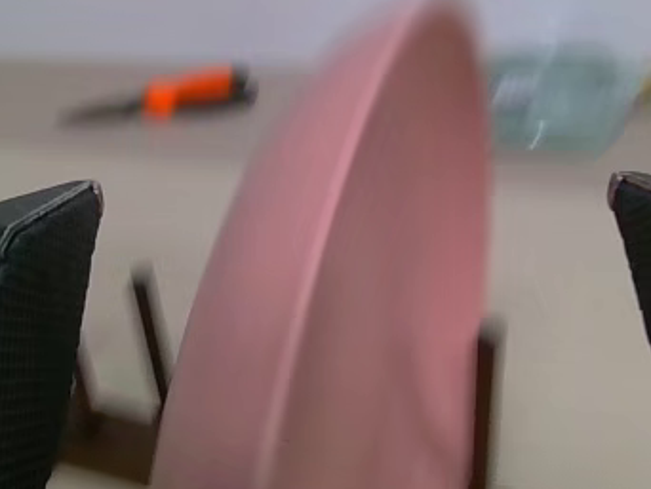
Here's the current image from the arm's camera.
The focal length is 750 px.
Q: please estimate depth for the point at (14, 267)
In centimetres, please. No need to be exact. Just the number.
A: 7
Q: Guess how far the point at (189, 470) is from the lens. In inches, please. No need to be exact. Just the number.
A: 3
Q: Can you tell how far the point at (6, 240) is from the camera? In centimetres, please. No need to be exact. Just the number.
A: 7
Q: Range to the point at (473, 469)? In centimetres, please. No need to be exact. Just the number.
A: 24
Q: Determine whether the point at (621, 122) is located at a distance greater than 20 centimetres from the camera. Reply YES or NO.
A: YES
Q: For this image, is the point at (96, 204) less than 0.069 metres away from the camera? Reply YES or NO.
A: NO
